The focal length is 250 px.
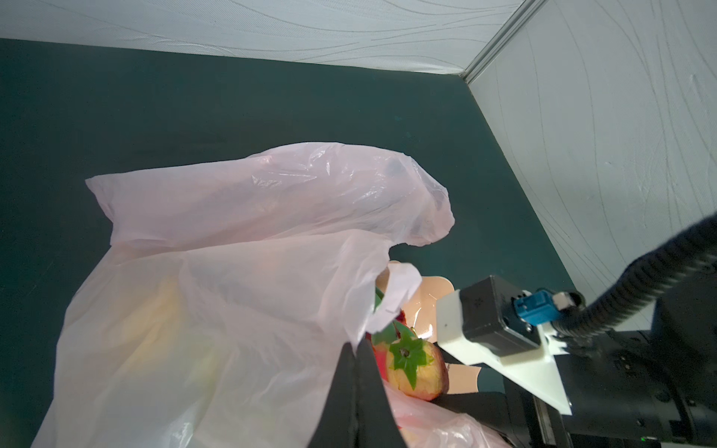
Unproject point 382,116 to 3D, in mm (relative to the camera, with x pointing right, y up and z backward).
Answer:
(56, 199, -534)

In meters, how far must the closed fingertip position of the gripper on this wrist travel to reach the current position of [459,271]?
0.430

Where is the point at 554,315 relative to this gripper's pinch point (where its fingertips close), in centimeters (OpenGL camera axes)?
(10.2, 0.4, -3.3)

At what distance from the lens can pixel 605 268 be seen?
0.565 m

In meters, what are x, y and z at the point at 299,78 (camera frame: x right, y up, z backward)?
(-0.108, 0.246, -0.479)

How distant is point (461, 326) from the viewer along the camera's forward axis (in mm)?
142

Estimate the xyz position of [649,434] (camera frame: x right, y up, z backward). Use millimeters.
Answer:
(173, -120, -148)

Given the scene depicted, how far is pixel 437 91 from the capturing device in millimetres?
647

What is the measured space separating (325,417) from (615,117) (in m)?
0.740

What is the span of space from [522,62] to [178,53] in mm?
755

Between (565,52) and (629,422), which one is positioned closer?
(629,422)

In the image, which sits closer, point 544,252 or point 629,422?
point 629,422

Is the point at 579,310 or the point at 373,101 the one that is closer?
the point at 579,310

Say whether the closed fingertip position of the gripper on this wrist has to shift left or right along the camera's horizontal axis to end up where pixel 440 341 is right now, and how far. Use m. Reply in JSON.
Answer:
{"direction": "right", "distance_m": 0.052}

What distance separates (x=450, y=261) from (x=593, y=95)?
46.3 cm

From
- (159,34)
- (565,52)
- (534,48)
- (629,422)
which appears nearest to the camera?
(629,422)

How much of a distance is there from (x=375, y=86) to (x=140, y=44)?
16.30 inches

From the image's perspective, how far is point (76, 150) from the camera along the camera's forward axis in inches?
12.06

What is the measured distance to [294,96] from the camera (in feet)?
1.514

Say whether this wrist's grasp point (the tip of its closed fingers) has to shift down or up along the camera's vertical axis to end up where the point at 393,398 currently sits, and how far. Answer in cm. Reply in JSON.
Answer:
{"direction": "down", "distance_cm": 8.2}

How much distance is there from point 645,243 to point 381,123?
58.2 centimetres

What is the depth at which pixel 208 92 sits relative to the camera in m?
0.400

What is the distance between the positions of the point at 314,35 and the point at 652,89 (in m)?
0.635

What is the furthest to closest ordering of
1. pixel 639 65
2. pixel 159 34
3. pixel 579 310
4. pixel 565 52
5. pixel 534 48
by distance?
pixel 534 48, pixel 565 52, pixel 639 65, pixel 159 34, pixel 579 310

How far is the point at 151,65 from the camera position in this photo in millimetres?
378

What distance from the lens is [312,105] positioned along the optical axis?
1.548 feet

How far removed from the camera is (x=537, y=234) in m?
0.609
